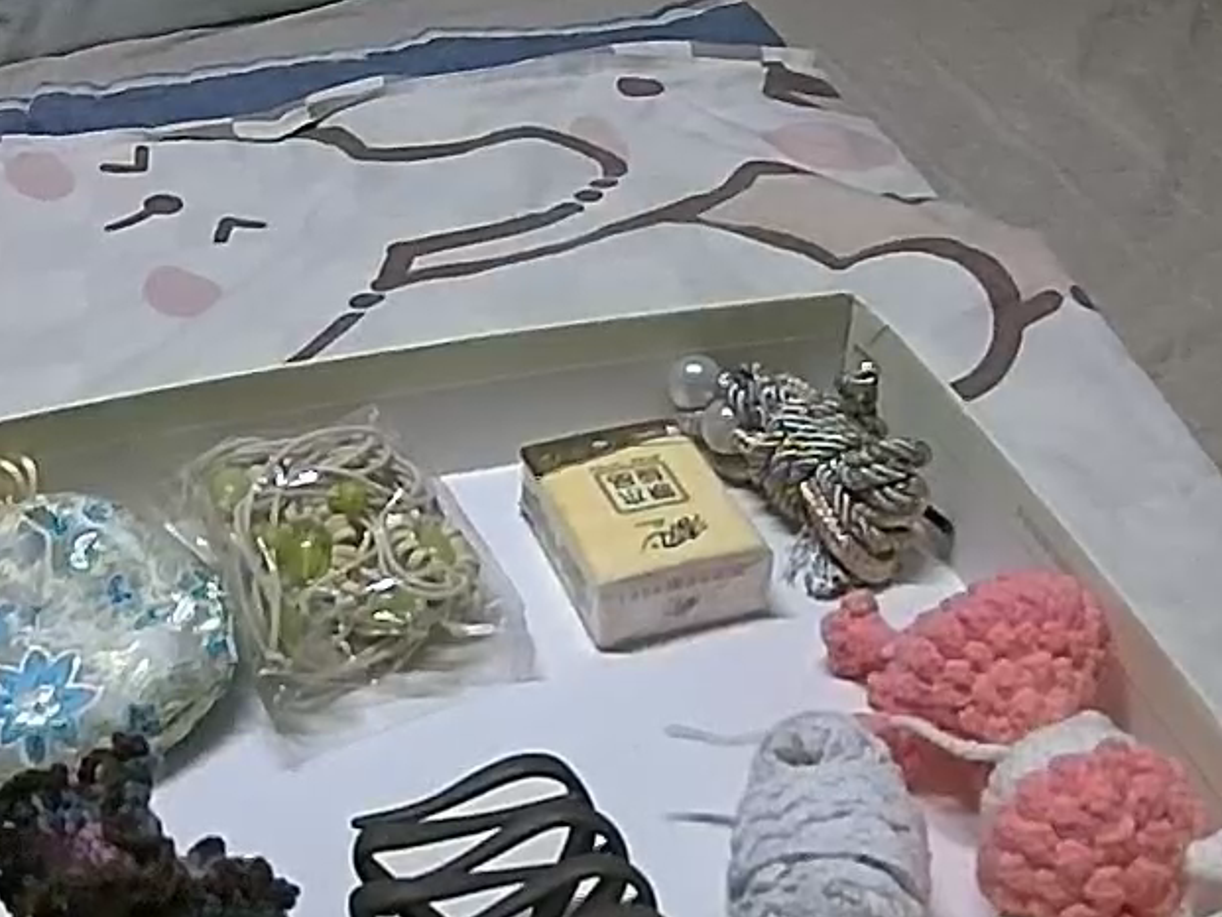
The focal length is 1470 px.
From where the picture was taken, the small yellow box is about 0.414 m away.
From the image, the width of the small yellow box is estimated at 0.058 m.
